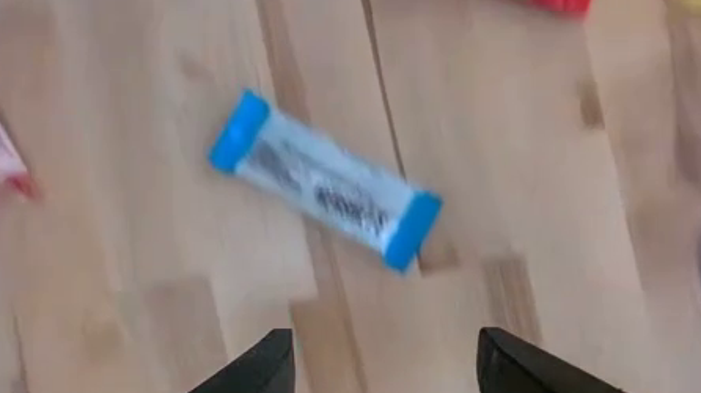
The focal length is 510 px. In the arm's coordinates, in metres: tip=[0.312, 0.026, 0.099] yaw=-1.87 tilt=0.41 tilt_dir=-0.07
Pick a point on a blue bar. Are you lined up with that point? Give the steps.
Blue bar: pixel (322, 181)
Going straight down, the gripper lands at: (401, 323)
Offset right in the image ≈ -0.031 m
Offset up in the image ≈ 0.056 m
Image right, in the arm's axes = (cos(yaw), sin(yaw)) = (cos(-1.87), sin(-1.87)) = (-0.295, -0.956)
Image up, in the arm's axes = (-sin(yaw), cos(yaw)) = (0.956, -0.295)
Move = offset right × image right + offset up × image up = -0.031 × (-0.295, -0.956) + 0.056 × (0.956, -0.295) = (0.063, 0.013) m
Target = tip + move = (0.312, 0.026) + (0.063, 0.013) = (0.375, 0.039) m
Length of the move = √(0.063² + 0.013²) = 0.064 m
Lined up (within 0.02 m)? 0.064 ≥ 0.02, so no
